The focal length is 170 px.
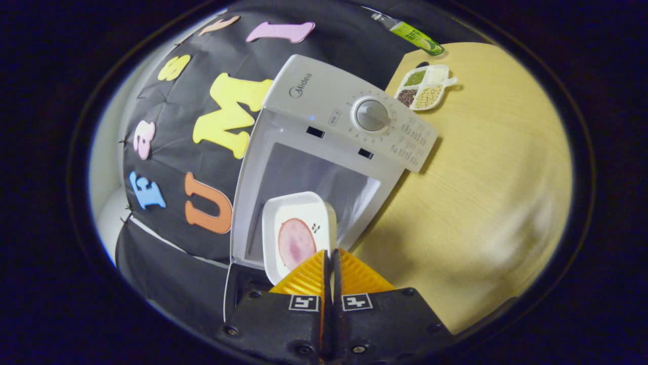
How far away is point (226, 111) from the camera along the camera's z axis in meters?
0.485

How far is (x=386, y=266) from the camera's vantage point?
0.235 meters

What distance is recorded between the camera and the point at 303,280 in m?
0.089

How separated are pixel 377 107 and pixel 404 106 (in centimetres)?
4.4

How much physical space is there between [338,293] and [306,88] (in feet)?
0.646

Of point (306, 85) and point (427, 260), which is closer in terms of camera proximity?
point (306, 85)

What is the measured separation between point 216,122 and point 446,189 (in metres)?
0.752

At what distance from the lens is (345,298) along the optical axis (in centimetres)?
6.2

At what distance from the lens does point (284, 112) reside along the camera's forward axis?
148mm

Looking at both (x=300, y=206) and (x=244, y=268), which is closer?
(x=300, y=206)

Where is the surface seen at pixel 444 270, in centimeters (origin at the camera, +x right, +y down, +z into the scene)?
(15.1, 12.2, 13.7)

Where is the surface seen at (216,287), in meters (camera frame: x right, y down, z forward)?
(-0.612, 0.640, 0.569)

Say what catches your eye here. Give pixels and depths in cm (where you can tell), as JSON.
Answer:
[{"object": "white dish", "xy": [298, 230], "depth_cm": 19.8}, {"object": "microwave oven", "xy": [324, 152], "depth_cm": 21.1}, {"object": "green bottle", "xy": [415, 33]}, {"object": "divided snack tray", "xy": [422, 87], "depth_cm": 23.9}]

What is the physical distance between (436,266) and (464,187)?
124mm

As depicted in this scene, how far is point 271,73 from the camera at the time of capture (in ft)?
1.424

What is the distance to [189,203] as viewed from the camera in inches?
23.44

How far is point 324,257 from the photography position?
4.82 inches

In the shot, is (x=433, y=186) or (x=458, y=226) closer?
(x=458, y=226)
